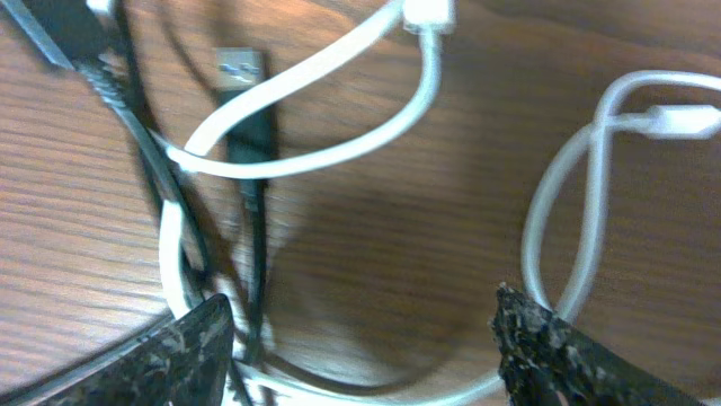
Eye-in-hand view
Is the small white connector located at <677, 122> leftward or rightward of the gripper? right
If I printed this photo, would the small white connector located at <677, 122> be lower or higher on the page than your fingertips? higher
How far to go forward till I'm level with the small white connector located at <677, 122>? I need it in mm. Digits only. 48
